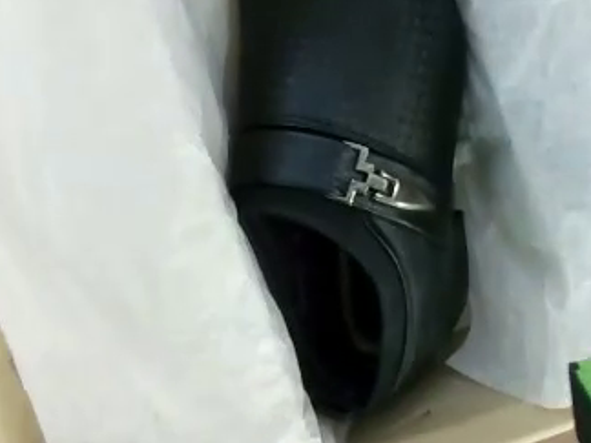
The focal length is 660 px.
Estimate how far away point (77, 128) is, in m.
0.25
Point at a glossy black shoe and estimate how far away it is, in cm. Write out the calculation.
Position in the image: (351, 26)
Edge pixels: (238, 111), (458, 111)
Size in pixels = 458 - 238 = 220 px
Actual size ≈ 8.9 cm
Distance from the camera = focal length × actual size / size in pixels = 660 × 8.9 / 220 = 26.7 cm
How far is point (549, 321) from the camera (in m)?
0.28
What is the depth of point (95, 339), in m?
0.32
